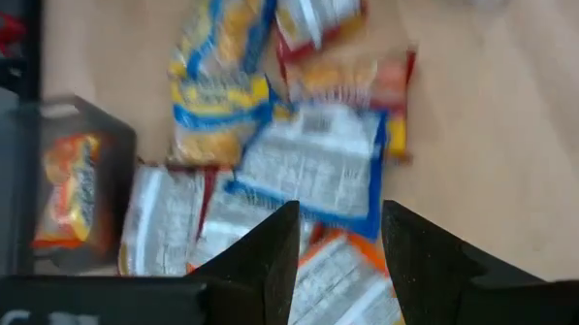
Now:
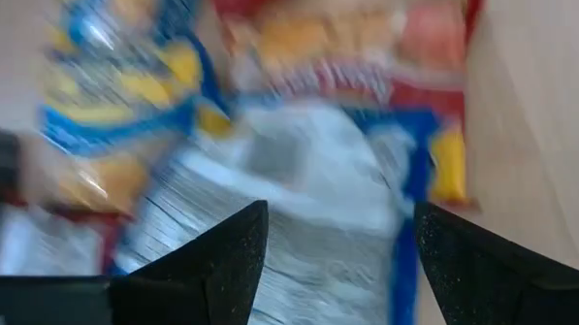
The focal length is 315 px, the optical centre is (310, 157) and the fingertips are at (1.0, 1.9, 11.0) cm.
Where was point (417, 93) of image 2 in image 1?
[383, 104]
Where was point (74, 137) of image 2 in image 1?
[195, 122]
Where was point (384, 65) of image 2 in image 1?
[367, 90]
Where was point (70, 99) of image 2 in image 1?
[193, 102]
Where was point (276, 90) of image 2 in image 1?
[314, 101]
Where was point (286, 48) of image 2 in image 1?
[318, 80]
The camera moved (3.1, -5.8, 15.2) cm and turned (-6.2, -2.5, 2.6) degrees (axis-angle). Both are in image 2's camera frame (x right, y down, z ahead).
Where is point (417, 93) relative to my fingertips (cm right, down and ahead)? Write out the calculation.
Same point in image 1: (383, 104)
Lens distortion: small
Without the rotation = (383, 104) rotated by (6.2, 2.5, -2.6) degrees = (396, 64)
Disparity in y = 64 - 93 = -29 px
Pixels from centre = 64 - 157 = -93 px
Depth = (focal length * move down - pixels from centre * move ahead) / disparity = (315 * (-5.8) - (-93) * 15.2) / (-29) = (-1827 - (-1413.6)) / (-29) = -413.4 / (-29) = 14.3 cm
Right of the camera = (x - centre x) * depth / focal length = (417 - 310) * 14.3 / 315 = 4.9 cm
Down from the camera = (y - centre y) * depth / focal length = (93 - 157) * 14.3 / 315 = -2.9 cm
From the fingertips = (right, down, depth) - fingertips = (4.9, -2.9, 14.3) - (1.0, 1.9, 11.0) = (3.9, -4.8, 3.3) cm
Would closing now pinch that exact spot? no
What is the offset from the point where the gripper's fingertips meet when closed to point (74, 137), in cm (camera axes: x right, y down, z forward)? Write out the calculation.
Same point in image 1: (195, 122)
Lens distortion: small
Without the rotation = (195, 122) rotated by (6.2, 2.5, -2.6) degrees = (206, 93)
Disparity in x = 206 - 74 = 132 px
Pixels from centre = 206 - 310 = -104 px
Depth = (focal length * move right - pixels from centre * move ahead) / disparity = (315 * 3.1 - (-104) * 15.2) / 132 = (976.5 - (-1580.8)) / 132 = 2557.3 / 132 = 19.4 cm
Right of the camera ~ -14.7 cm
Down from the camera ~ -1.3 cm
From the fingertips = (right, down, depth) - fingertips = (-14.7, -1.3, 19.4) - (1.0, 1.9, 11.0) = (-15.7, -3.2, 8.4) cm
Would closing now pinch that exact spot? no
